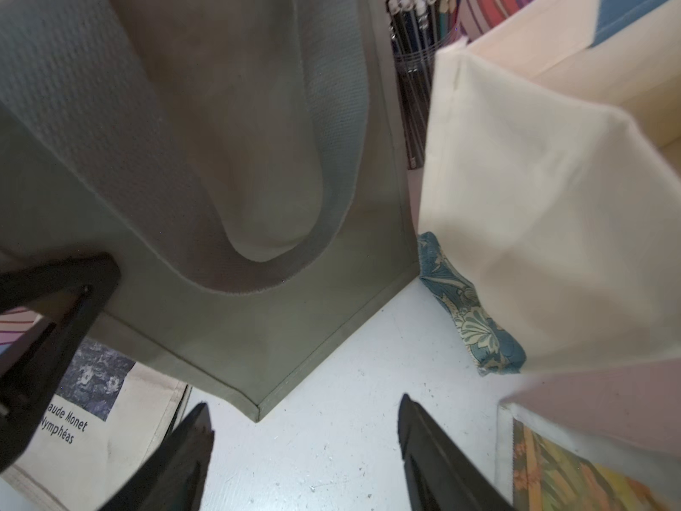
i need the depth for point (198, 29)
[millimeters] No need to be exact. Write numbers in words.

One hundred ten millimetres.

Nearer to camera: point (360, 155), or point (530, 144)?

Point (530, 144).

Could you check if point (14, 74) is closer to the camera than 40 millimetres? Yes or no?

No.

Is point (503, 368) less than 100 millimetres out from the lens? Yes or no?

No.

